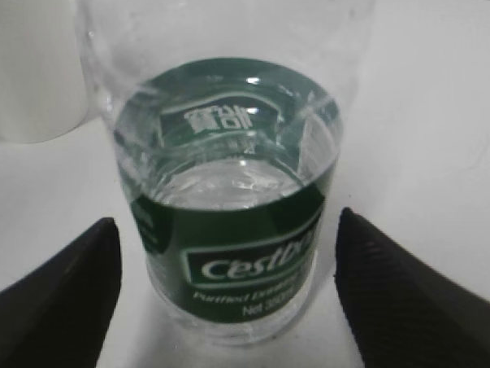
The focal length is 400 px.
What is the two-direction offset between the gripper axis and the cup @ [28, 79]? Report lengths in cm. Answer in a sentence.

Shift 9.3 cm left and 2.8 cm up.

How far forward until the jaws are level with the cup @ [28, 79]? Report lengths in cm. Tell me briefly.

Around 9.1 cm forward.

